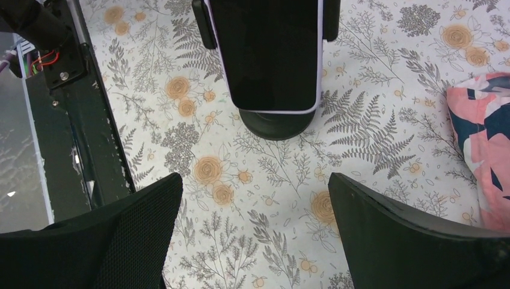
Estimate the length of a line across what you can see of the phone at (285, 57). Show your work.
Actual size ≈ 7.5 cm
Endpoints: (219, 57), (322, 57)
Size in the image = 322 − 219 = 103 px
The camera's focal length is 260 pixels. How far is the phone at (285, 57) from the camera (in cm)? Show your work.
Depth = focal length × actual size / size in the image = 260 × 7.5 / 103 = 18.9 cm
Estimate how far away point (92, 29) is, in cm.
47.7
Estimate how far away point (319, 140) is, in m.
0.361
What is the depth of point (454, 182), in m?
0.323
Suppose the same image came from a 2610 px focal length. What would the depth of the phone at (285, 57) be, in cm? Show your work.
Depth = focal length × actual size / size in the image = 2610 × 7.5 / 103 = 190.0 cm
